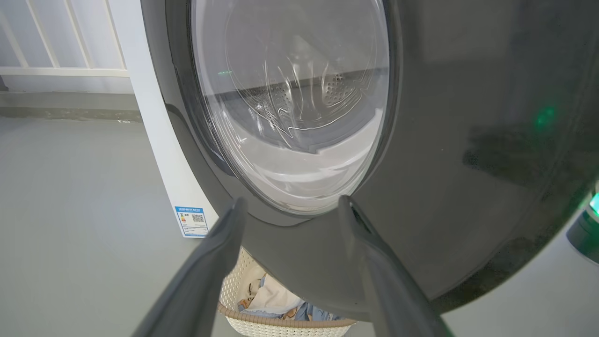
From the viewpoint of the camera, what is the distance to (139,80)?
0.37m

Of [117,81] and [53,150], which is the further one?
[117,81]

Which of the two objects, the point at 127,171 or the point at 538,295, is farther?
the point at 127,171

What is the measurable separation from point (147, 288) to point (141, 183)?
41.4 cm

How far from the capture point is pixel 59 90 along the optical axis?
126.9cm

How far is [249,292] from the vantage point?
485mm

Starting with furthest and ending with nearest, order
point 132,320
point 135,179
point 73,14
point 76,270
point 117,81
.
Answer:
point 117,81, point 73,14, point 135,179, point 76,270, point 132,320

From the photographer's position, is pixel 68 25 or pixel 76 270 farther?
pixel 68 25

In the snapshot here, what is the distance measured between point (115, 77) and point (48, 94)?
16.97 inches

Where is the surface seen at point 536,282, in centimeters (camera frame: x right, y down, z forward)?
(62.2, 30.5, 57.4)

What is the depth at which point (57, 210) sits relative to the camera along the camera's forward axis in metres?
0.66

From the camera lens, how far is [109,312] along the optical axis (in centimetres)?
45.6

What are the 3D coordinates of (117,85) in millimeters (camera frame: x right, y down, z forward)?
(-1023, -450, 1269)

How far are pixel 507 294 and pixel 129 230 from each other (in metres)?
0.99

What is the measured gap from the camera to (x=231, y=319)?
379 mm

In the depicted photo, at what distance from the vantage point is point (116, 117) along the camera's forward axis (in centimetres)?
117.1

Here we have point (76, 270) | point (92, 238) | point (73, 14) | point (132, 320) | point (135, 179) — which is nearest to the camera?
point (132, 320)

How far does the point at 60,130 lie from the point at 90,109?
0.540 ft

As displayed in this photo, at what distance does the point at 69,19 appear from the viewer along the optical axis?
101.0 centimetres

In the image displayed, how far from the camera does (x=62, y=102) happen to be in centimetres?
117.1

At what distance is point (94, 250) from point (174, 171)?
1.116 feet

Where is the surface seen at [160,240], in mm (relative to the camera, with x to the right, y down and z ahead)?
(-365, 200, 608)

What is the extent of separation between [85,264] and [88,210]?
8.19 inches
